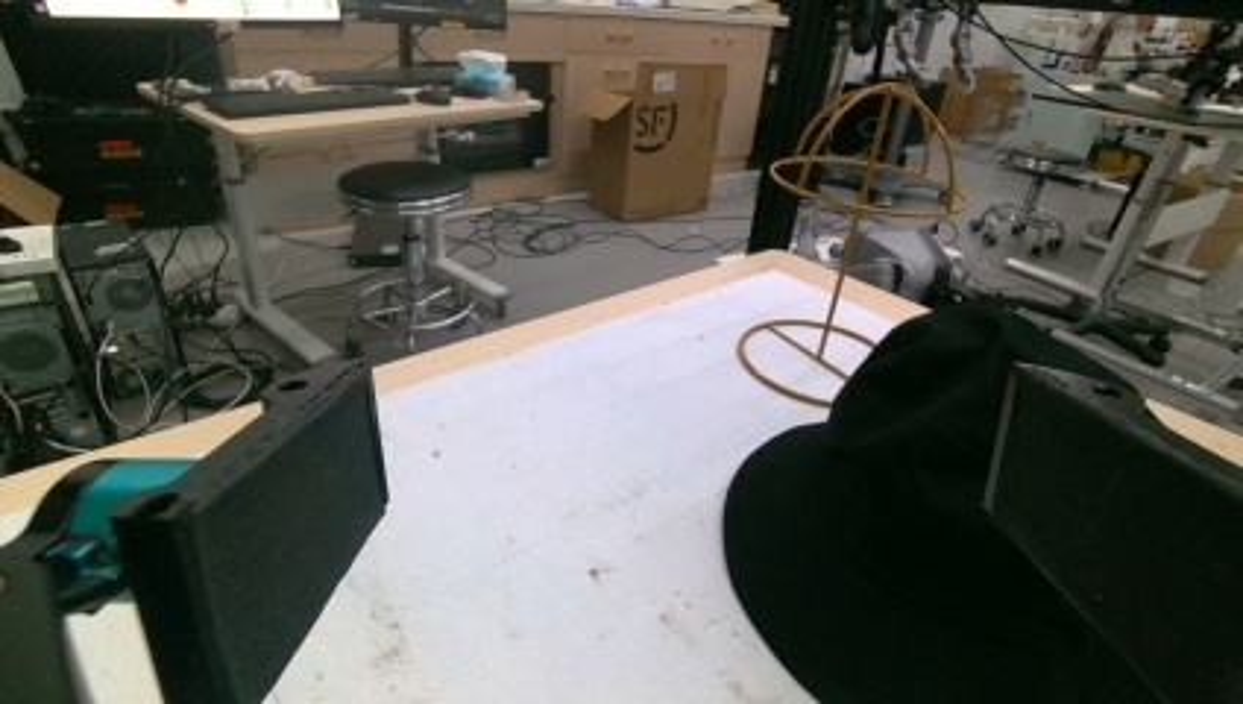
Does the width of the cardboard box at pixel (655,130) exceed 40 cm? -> Yes.
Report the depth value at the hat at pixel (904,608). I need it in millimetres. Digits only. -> 357
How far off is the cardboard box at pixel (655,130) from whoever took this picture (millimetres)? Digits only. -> 2827
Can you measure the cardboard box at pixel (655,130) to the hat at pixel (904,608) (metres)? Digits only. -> 2.716
